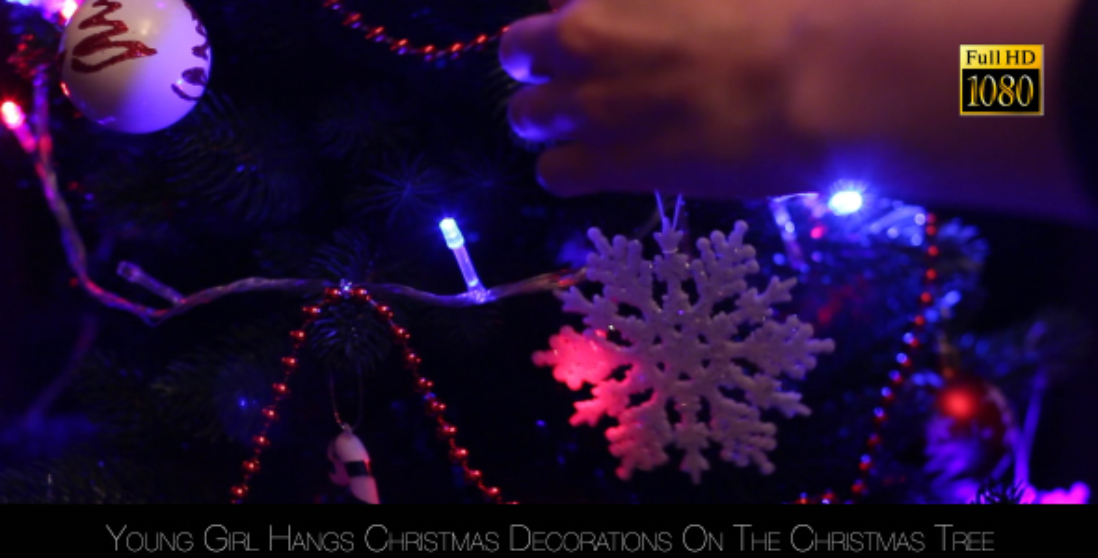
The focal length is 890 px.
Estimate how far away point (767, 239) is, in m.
0.33
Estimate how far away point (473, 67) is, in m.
0.31
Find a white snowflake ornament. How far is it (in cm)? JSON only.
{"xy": [683, 354], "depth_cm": 28.2}
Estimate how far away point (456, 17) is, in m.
0.30
